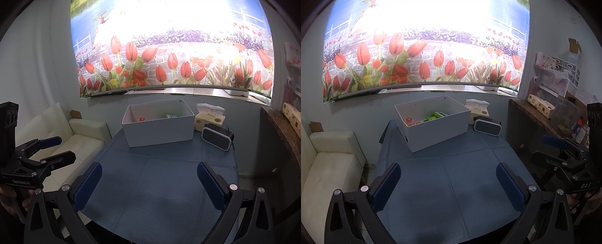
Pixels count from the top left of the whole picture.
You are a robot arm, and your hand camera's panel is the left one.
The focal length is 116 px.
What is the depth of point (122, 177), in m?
0.371
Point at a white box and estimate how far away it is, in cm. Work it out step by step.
Pixel: (159, 131)
Opposite edges: (123, 127), (194, 118)
Apparent size = √((194 - 123)² + (127 - 118)²) = 72 px
Physical size ≈ 28.3 cm
Depth = focal length × physical size / apparent size = 116 × 28.3 / 72 = 45.6 cm
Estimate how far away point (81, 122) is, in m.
1.122
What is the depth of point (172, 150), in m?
0.451
